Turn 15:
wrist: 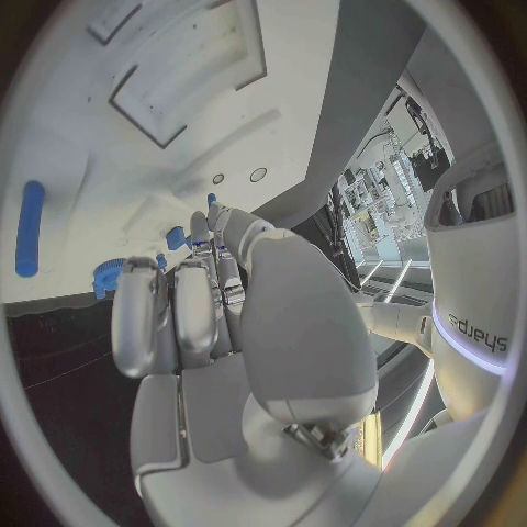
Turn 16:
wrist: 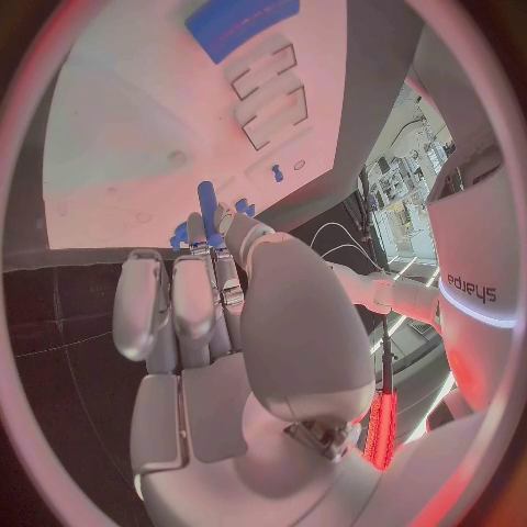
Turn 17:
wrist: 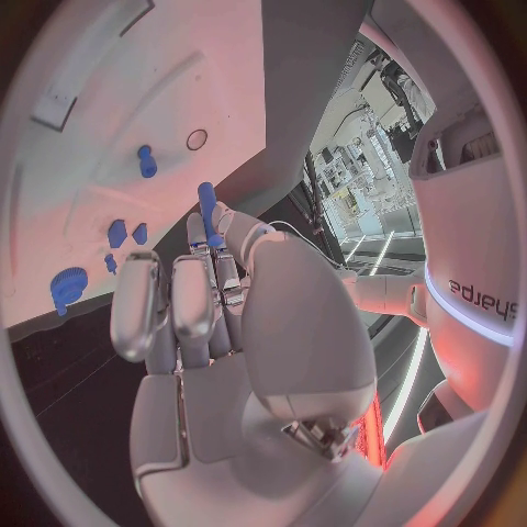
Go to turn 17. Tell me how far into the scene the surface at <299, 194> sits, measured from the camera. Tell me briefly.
Around 0.679 m.
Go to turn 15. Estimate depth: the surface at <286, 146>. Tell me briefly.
0.148 m from the camera.
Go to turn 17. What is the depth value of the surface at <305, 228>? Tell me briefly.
That's 0.662 m.
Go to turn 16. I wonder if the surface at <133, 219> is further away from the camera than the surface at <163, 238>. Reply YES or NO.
NO.
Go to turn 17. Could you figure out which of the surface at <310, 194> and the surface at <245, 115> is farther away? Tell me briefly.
The surface at <310, 194>.
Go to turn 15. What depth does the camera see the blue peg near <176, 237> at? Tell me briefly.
Depth: 0.165 m.
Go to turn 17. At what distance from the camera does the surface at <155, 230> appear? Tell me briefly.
Approximately 0.196 m.
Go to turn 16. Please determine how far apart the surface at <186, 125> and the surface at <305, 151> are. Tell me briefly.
Estimated: 0.183 m.
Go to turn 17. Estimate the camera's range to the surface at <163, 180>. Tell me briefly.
It's about 0.132 m away.
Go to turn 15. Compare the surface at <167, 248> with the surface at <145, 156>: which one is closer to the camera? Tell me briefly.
It's the surface at <145, 156>.
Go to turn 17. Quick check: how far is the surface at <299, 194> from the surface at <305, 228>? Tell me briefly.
It comes to 0.147 m.
